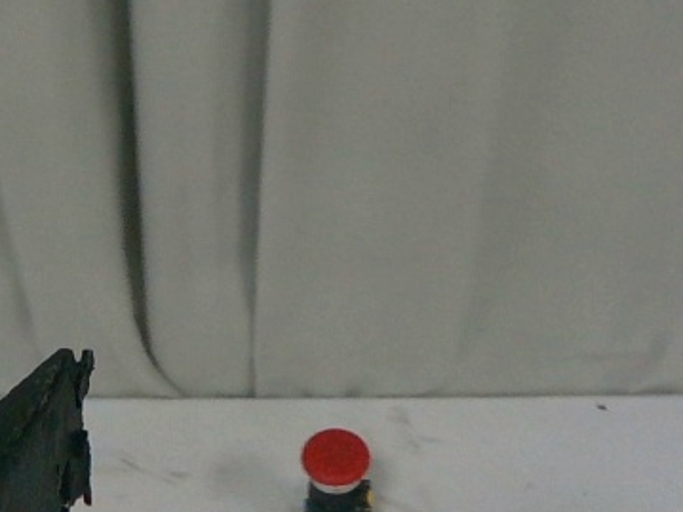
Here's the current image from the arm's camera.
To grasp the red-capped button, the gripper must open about 36 mm.
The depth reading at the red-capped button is 414 mm.
